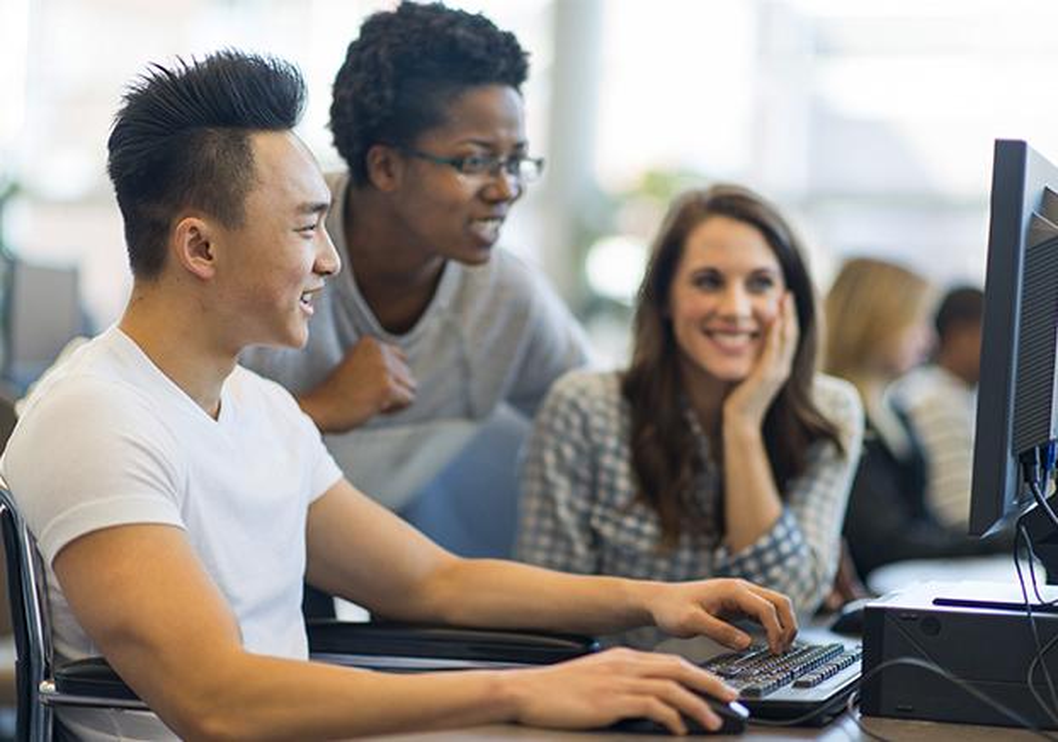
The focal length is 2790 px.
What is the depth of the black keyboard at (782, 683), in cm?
217.4
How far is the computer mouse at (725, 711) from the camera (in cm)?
201.0
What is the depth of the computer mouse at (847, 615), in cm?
264.2
